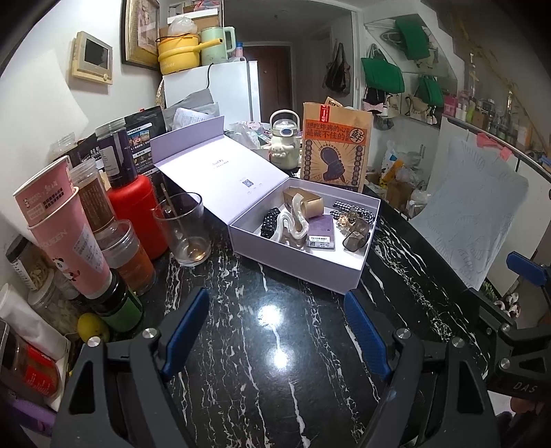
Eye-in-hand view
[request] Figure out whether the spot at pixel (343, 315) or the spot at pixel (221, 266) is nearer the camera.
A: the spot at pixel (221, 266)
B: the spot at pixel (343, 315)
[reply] B
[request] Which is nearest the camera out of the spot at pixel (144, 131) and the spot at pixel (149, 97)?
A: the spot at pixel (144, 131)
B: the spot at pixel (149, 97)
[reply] A
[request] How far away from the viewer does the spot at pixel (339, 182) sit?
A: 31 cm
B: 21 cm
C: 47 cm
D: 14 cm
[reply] C
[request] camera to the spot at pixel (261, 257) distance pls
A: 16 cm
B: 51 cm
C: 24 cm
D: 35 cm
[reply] D
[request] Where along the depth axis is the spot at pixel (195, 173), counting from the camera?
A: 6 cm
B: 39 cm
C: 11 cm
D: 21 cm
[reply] B
